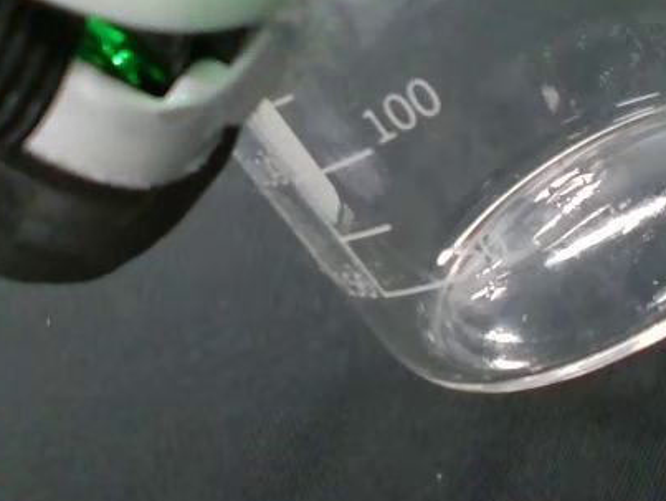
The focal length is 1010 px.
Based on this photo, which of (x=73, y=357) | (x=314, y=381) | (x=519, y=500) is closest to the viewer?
(x=519, y=500)

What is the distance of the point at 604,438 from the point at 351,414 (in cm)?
5.1

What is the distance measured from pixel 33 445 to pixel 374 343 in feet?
0.304

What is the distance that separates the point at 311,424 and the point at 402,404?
2.0 centimetres

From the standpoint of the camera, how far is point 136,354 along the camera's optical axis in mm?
245

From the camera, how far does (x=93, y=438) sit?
22.3 cm

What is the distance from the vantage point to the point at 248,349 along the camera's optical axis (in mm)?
217

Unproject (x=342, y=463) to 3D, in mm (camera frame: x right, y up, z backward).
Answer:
(2, -36, -170)

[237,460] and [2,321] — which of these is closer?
[237,460]

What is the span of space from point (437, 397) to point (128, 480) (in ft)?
0.230

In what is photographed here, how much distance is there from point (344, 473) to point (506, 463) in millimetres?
30

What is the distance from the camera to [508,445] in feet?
0.498

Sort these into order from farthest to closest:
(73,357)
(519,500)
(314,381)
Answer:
(73,357), (314,381), (519,500)

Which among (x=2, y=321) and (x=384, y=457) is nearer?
(x=384, y=457)

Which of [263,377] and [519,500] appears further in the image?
[263,377]

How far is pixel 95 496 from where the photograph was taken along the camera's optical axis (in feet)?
0.670

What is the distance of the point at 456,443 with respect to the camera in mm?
158

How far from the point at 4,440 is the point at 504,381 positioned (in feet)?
0.457

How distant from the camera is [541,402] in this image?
15.5 centimetres

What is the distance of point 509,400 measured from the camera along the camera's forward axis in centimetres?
15.9

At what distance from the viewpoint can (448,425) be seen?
0.535 ft

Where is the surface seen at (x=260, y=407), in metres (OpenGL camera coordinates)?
(-0.014, -0.031, -0.197)

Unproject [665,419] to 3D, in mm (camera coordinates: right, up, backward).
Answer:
(46, -23, -140)
